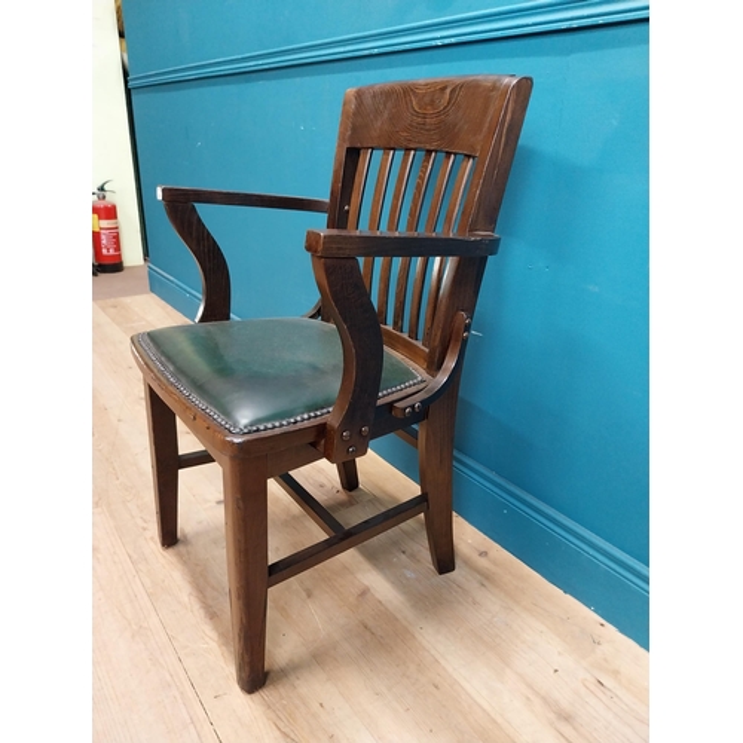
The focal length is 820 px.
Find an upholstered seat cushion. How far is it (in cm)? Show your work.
Location: (259, 369)
Edge pixels: (146, 357), (422, 381)
Apparent size = sqrt((422 - 146)^2 + (381 - 357)^2) = 277 px
True size ≈ 46.1 cm
Depth = focal length * true size / apparent size = 820 * 46.1 / 277 = 136.5 cm
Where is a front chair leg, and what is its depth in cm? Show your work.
Location: (247, 566)
Edge pixels: (244, 459), (250, 691)
Apparent size = sqrt((250 - 244)^2 + (691 - 459)^2) = 232 px
True size ≈ 36.9 cm
Depth = focal length * true size / apparent size = 820 * 36.9 / 232 = 130.4 cm
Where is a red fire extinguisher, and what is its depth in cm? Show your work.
Location: (106, 234)
Edge pixels: (101, 183), (110, 272)
Apparent size = sqrt((110 - 101)^2 + (272 - 183)^2) = 89 px
True size ≈ 43.3 cm
Depth = focal length * true size / apparent size = 820 * 43.3 / 89 = 398.9 cm
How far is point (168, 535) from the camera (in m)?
1.708
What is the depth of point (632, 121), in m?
1.330
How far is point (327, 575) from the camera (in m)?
1.656
